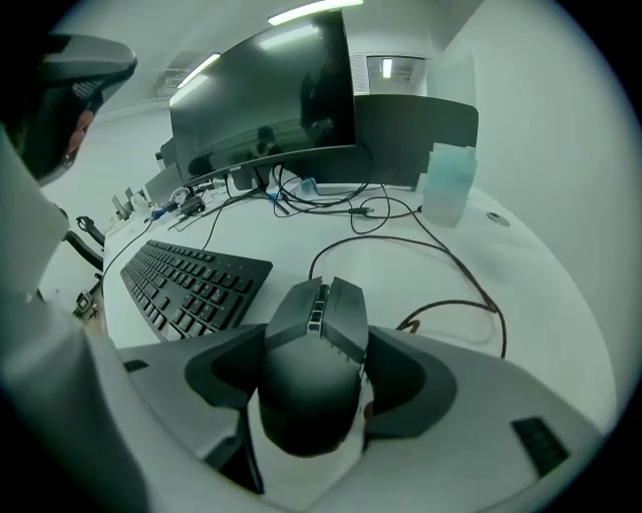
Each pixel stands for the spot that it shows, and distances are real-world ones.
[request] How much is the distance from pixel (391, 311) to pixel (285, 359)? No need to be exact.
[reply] 106 mm.
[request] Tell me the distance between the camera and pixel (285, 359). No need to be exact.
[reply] 65 mm.
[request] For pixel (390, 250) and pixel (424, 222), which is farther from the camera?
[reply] Pixel (424, 222).
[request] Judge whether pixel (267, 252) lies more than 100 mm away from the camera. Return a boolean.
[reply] True
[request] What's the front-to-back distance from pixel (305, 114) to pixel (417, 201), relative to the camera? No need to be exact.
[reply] 74 mm.
